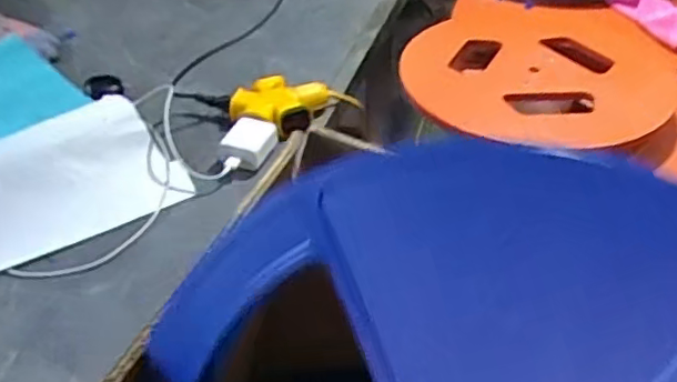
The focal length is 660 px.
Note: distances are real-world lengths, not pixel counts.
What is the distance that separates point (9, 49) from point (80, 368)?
1.823 feet

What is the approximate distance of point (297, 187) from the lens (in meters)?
0.262

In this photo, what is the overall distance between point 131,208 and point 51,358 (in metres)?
0.200

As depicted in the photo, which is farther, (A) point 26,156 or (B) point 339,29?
(B) point 339,29

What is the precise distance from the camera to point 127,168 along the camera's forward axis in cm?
68.9

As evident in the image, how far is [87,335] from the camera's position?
1.814ft

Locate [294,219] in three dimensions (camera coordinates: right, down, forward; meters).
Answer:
(-0.017, 0.011, 0.262)

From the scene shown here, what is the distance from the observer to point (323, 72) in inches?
39.48

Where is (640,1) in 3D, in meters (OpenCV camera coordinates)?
(0.396, -0.248, 0.869)

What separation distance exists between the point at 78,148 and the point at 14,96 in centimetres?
23.9

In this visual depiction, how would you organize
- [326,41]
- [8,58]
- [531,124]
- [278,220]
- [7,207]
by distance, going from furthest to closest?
[326,41]
[8,58]
[531,124]
[7,207]
[278,220]

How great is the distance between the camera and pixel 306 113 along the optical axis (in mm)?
775

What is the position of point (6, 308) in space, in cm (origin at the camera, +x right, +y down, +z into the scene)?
(-28.5, 10.1, 57.0)

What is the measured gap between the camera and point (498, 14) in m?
0.846

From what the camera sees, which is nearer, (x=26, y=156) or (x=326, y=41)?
(x=26, y=156)

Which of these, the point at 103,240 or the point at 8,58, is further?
the point at 8,58

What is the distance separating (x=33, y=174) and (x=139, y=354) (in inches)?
16.76

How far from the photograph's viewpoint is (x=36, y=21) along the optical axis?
104.2 cm

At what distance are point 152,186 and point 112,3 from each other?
0.466m

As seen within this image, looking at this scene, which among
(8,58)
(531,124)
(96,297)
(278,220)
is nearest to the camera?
(278,220)

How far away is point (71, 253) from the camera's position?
61.9 cm

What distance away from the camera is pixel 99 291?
0.584 meters

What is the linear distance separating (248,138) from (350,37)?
14.39 inches
